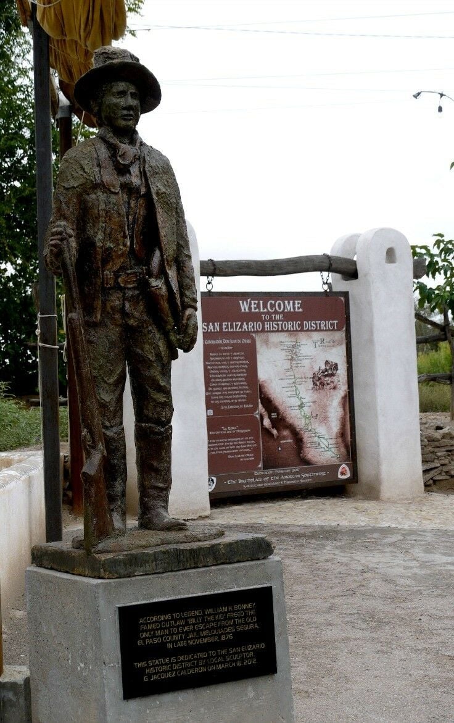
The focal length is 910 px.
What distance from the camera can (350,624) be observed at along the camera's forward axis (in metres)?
5.31

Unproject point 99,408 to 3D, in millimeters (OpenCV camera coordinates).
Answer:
(-506, 185, 3613)

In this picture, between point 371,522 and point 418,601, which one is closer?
point 418,601

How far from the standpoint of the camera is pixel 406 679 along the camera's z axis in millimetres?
4363

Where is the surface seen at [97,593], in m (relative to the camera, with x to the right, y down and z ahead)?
(-0.46, 0.82, 3.24)

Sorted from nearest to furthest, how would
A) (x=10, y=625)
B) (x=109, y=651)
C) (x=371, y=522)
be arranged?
(x=109, y=651), (x=10, y=625), (x=371, y=522)

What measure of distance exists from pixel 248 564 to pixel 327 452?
6597mm

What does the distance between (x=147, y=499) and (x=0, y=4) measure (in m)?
17.4

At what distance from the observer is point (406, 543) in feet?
24.8

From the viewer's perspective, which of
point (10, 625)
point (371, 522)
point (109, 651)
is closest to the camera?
point (109, 651)

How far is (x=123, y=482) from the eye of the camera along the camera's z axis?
12.2 ft

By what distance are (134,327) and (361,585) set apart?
325 centimetres

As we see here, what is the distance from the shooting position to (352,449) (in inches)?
402

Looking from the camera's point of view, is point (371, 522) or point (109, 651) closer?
point (109, 651)

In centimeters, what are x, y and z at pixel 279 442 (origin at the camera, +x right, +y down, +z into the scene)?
(56, 86, 974)

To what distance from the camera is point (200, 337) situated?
916 centimetres

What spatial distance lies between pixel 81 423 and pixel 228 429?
19.6 feet

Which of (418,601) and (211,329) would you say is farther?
(211,329)

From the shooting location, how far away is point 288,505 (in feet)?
31.6

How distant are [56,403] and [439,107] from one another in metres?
5.98

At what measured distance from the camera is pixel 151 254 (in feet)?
12.2

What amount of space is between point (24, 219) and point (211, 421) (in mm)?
11234

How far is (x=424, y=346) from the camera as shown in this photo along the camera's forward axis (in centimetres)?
1805
